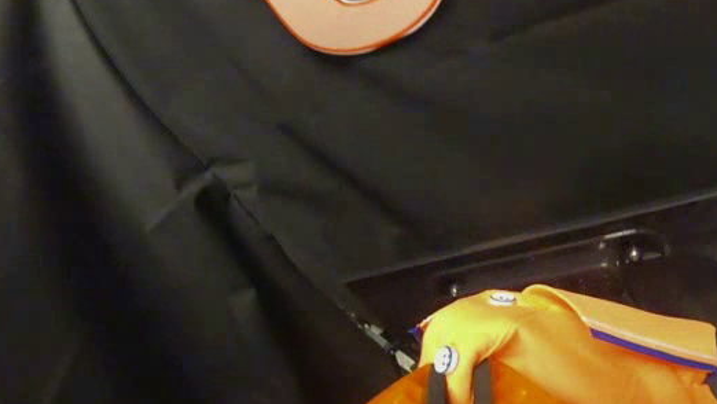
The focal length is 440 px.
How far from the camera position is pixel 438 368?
0.131 m

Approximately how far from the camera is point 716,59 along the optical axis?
400 mm

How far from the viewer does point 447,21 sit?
0.526 m

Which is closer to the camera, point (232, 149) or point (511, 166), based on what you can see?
point (511, 166)

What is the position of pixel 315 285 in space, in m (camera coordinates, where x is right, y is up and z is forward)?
(-0.093, -0.193, 0.889)

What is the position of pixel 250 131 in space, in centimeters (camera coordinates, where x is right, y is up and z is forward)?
(-20.0, 14.2, 78.0)

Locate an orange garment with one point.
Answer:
(584,367)

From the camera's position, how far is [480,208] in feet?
2.439

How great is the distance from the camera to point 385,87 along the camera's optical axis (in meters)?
0.641

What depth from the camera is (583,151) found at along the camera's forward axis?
0.587 meters

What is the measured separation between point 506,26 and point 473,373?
514 mm

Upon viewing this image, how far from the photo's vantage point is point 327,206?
2.778 ft

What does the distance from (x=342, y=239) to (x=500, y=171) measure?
0.357 metres

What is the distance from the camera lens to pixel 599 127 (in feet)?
1.796

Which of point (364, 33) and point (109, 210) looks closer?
point (364, 33)

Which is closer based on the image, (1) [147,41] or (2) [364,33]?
(2) [364,33]

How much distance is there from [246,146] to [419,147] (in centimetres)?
31.8

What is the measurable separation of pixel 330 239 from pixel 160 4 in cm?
61.9
